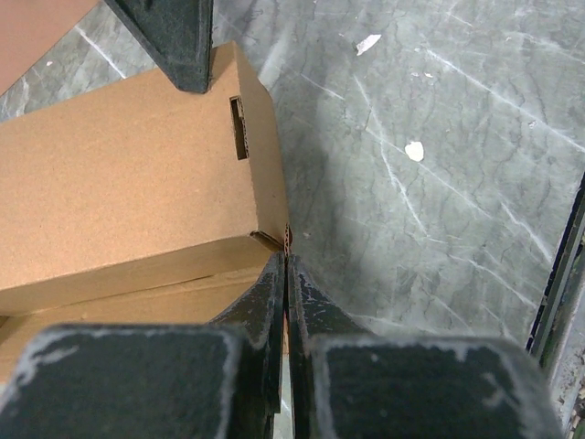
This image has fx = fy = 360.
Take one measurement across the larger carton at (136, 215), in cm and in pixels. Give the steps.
True size ≈ 10.1 cm
Edges: (111, 85), (151, 287)
Size in pixels = √((151 − 111)² + (287 − 85)²) = 206 px
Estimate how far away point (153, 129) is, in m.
0.156
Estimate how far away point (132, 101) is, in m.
0.164
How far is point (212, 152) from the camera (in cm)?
14.6
